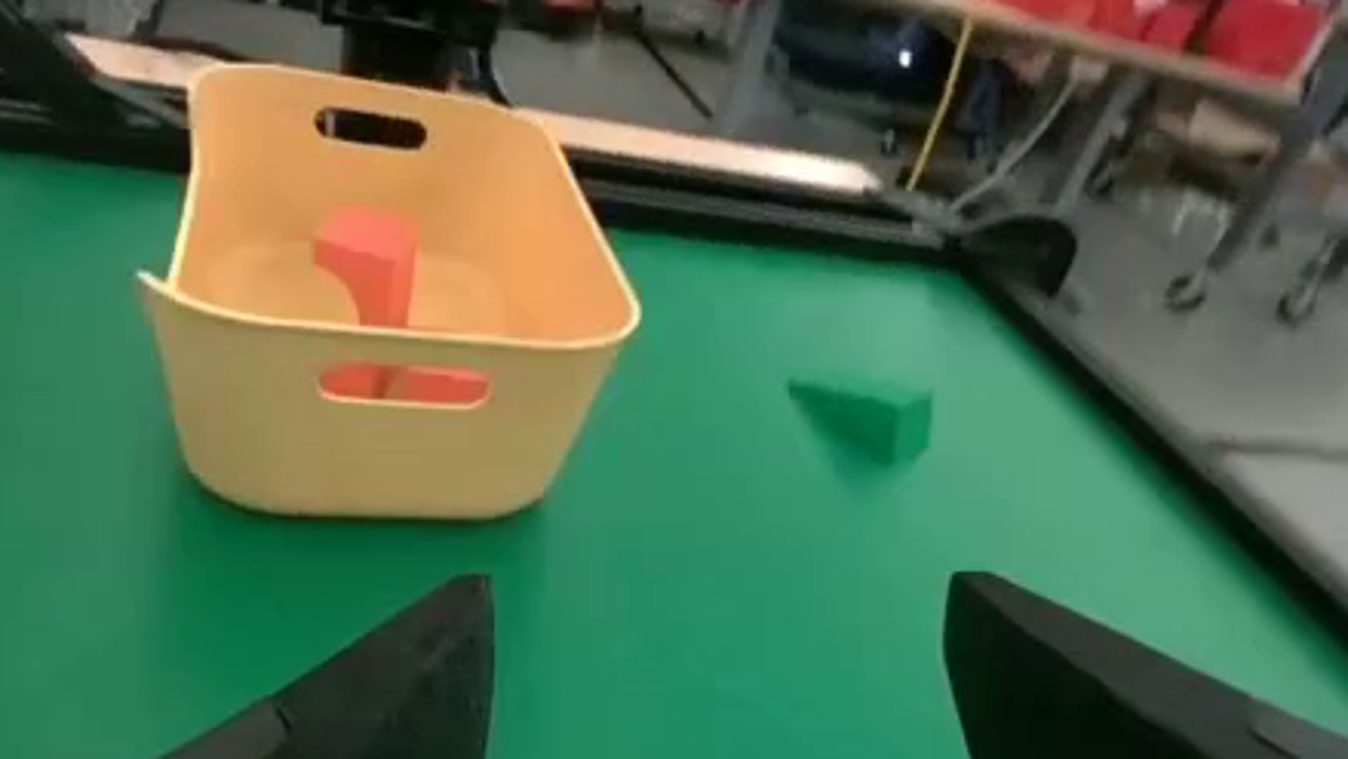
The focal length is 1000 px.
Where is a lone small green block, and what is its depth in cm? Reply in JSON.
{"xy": [867, 413], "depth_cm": 42.4}
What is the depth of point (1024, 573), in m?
0.39
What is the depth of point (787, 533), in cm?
36.7
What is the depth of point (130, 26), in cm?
220.5
